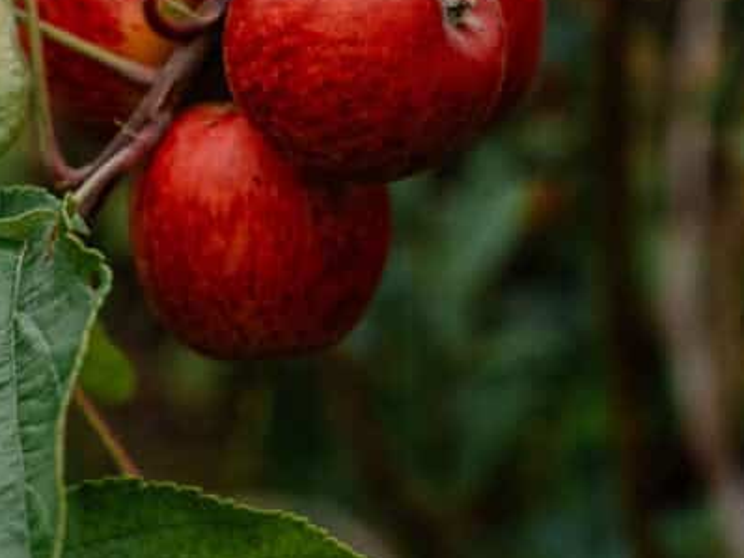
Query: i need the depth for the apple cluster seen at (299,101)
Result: ~0.638 metres
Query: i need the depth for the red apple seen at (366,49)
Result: ~0.638 metres
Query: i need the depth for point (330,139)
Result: ~0.644 metres
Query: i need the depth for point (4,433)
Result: ~0.570 metres
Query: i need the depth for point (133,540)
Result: ~0.627 metres
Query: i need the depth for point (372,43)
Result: ~0.638 metres
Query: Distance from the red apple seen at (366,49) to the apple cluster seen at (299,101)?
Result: ~0.020 metres
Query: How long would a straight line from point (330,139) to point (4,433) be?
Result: ~0.116 metres
